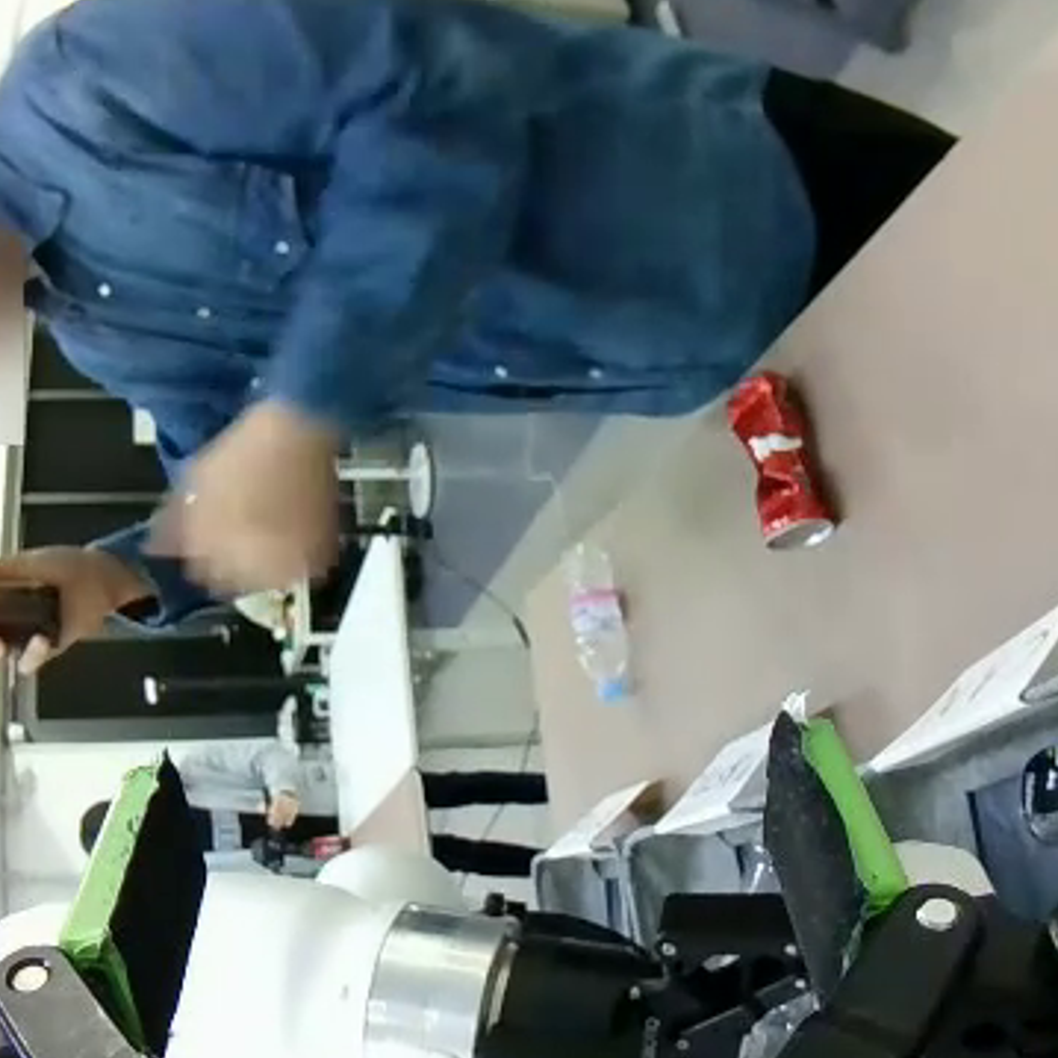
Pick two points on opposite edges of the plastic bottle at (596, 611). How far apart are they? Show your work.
True size ≈ 17.7 cm
Edges: (584, 545), (612, 699)
Apparent size = √((612 - 584)² + (699 - 545)²) = 157 px
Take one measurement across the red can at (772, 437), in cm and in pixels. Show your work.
True size ≈ 13.7 cm
Edges: (754, 375), (806, 547)
Apparent size = √((806 - 754)² + (547 - 375)²) = 180 px
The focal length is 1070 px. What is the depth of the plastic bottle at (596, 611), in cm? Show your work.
Distance = focal length × true size / apparent size = 1070 × 17.7 / 157 = 120.6 cm
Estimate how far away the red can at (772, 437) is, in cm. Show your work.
Distance = focal length × true size / apparent size = 1070 × 13.7 / 180 = 81.4 cm
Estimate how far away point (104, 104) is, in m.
0.688
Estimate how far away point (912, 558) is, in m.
0.666
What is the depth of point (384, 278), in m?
0.674
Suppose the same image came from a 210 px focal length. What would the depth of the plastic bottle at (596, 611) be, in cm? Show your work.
Distance = focal length × true size / apparent size = 210 × 17.7 / 157 = 23.7 cm
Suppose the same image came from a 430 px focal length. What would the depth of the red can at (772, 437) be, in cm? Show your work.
Distance = focal length × true size / apparent size = 430 × 13.7 / 180 = 32.7 cm
